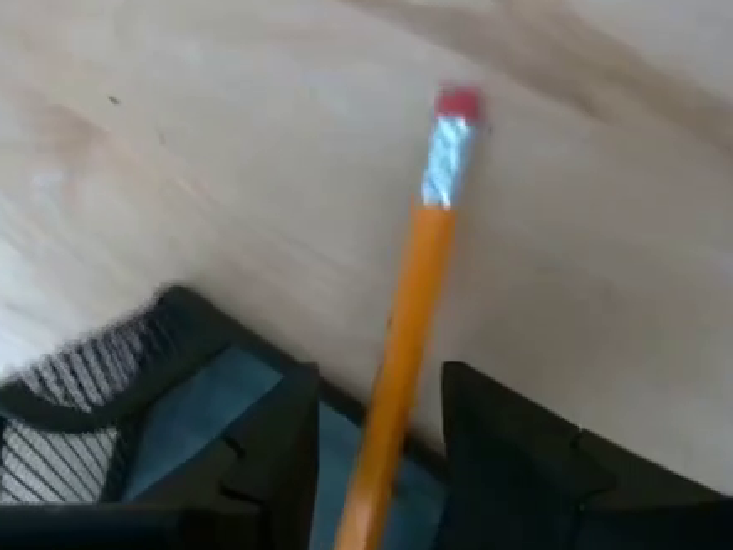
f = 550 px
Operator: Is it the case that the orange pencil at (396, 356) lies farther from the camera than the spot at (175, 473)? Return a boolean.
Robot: true
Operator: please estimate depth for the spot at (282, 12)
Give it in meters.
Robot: Roughly 0.095 m.
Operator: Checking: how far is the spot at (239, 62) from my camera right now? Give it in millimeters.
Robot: Depth: 101 mm.
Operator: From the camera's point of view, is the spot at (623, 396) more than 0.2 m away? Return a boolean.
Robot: false
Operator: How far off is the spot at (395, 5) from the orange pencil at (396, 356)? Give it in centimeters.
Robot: It's about 6.0 cm.
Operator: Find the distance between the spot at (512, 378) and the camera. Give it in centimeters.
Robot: The spot at (512, 378) sits about 10.4 cm away.
